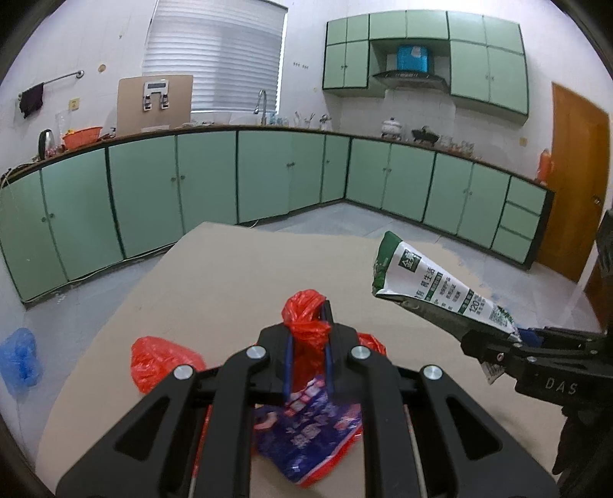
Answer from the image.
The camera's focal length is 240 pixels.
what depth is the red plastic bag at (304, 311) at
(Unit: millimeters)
102

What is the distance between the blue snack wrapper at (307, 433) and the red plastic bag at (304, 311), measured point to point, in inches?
4.7

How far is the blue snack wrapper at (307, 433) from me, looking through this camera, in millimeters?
141

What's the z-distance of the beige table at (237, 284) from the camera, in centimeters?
32.2

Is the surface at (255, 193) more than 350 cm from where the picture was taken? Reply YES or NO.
NO

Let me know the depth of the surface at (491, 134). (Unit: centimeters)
168.3

